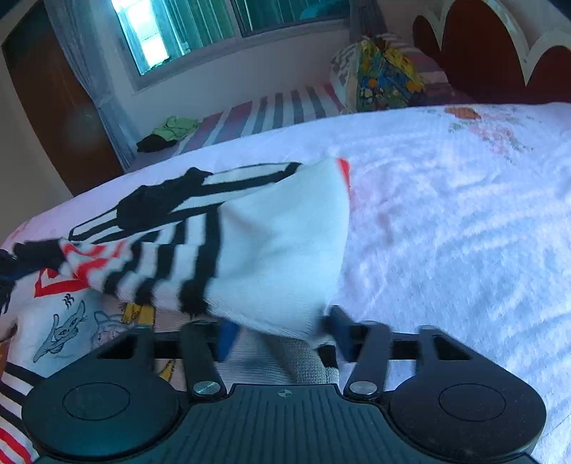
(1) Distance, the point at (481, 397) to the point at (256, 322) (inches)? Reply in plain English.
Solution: approx 4.3 inches
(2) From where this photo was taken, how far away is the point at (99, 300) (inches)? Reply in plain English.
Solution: 9.2 inches, roughly.
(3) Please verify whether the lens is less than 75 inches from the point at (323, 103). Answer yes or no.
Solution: Yes.
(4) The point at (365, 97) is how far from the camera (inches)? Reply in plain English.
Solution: I'd estimate 39.7 inches.
